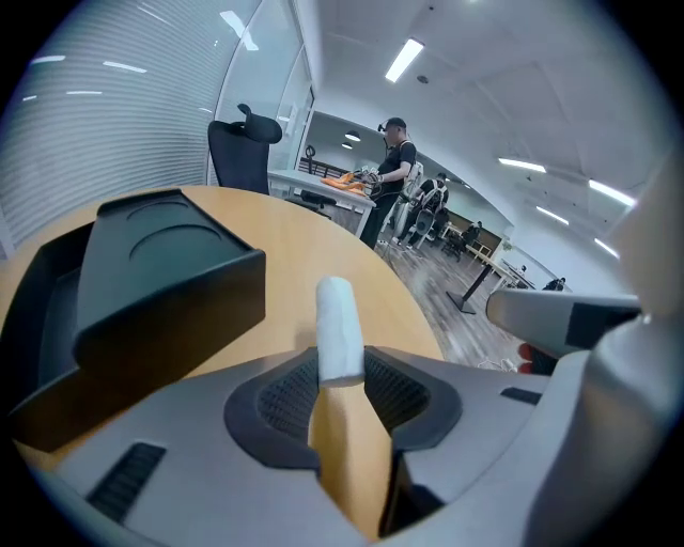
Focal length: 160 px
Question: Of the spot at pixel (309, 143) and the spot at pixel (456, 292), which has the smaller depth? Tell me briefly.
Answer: Going with the spot at pixel (456, 292).

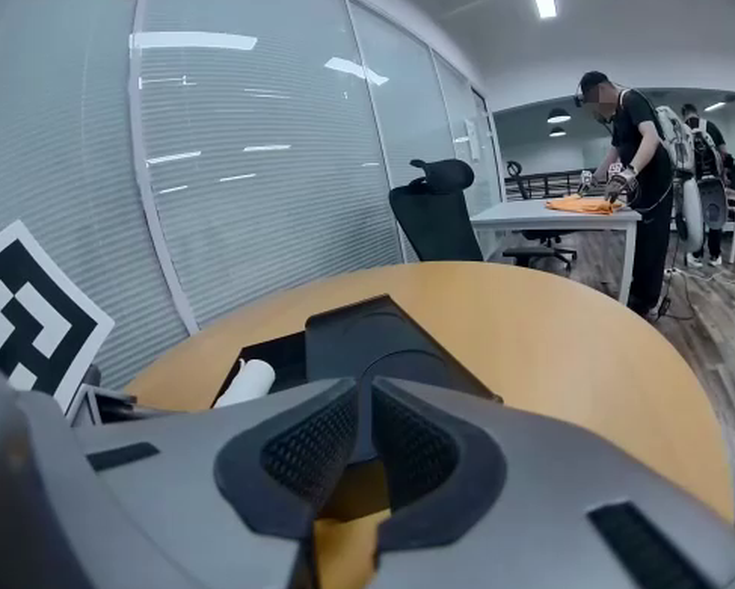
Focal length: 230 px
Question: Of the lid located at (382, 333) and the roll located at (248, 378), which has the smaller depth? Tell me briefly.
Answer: Going with the roll.

